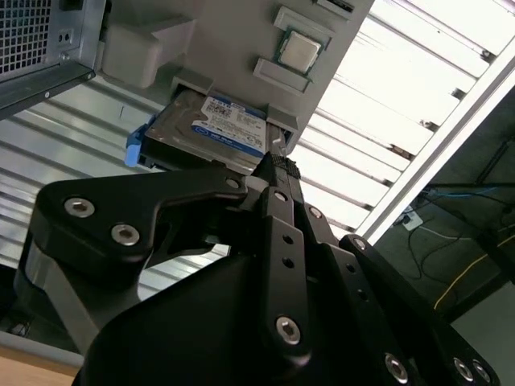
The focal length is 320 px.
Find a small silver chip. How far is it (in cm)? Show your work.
Location: (299, 49)
Edge pixels: (283, 45), (315, 60)
Size in the image = sqrt((315 - 283)**2 + (60 - 45)**2) = 35 px
Real size ~ 3.3 cm
Distance = focal length * real size / size in the image = 320 * 3.3 / 35 = 30.2 cm
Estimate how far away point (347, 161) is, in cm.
37.6
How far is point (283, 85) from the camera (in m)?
0.312
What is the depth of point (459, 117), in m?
0.341
